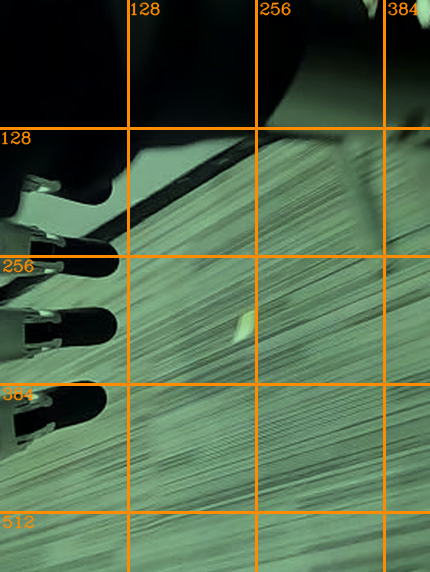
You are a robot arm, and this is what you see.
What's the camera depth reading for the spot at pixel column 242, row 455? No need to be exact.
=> 64 centimetres or so.
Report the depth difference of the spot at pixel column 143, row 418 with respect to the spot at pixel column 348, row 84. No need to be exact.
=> It's 68 centimetres deeper.
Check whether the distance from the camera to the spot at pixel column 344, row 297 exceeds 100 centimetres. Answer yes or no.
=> No.
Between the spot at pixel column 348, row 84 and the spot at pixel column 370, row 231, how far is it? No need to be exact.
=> Somewhere around 63 centimetres.
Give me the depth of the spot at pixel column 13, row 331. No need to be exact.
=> Looks like 16 centimetres.
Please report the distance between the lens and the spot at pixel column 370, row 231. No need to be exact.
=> The spot at pixel column 370, row 231 sits about 68 centimetres away.
